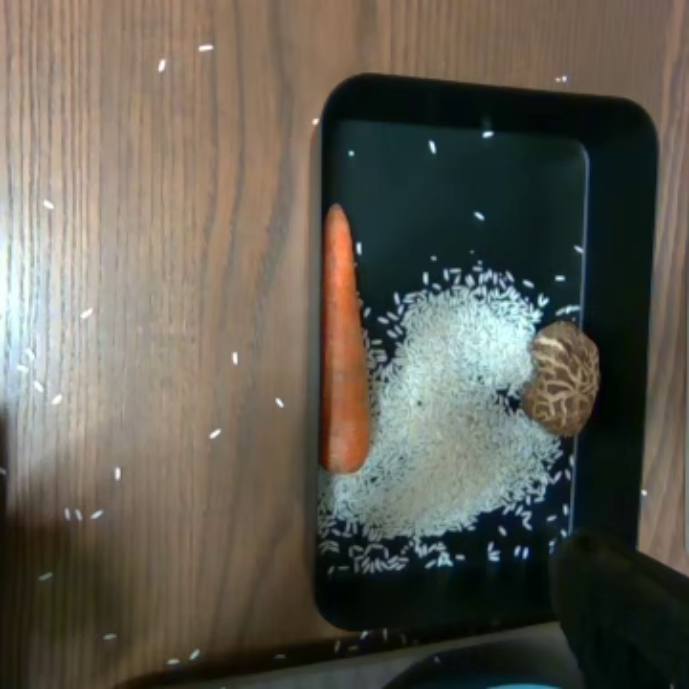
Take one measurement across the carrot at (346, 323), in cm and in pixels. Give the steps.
True span ≈ 12.4 cm
Edges: (345, 471), (348, 226)
Span in the image = √((348 - 345)² + (471 - 226)²) = 245 px
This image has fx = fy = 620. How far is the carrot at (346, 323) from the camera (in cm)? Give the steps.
Distance from the camera = focal length · true span / span in the image = 620 · 12.4 / 245 = 31.4 cm
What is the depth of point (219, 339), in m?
0.32
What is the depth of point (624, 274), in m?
0.34
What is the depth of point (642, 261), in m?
0.34
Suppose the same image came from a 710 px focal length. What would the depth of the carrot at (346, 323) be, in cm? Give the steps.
Distance from the camera = focal length · true span / span in the image = 710 · 12.4 / 245 = 35.9 cm
